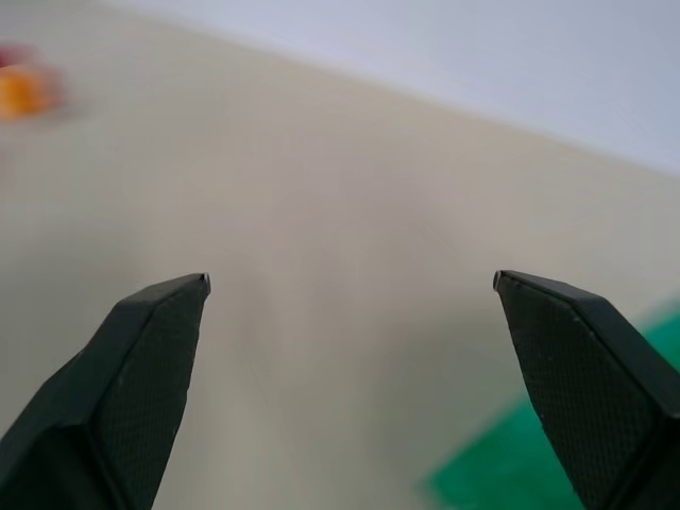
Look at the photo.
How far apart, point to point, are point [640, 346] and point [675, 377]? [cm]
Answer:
0.6 centimeters
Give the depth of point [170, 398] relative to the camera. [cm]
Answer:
7.7 centimeters
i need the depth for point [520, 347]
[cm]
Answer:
9.3 centimeters
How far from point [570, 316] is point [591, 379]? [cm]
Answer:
1.1 centimeters
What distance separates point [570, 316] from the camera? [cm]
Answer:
7.2 centimeters
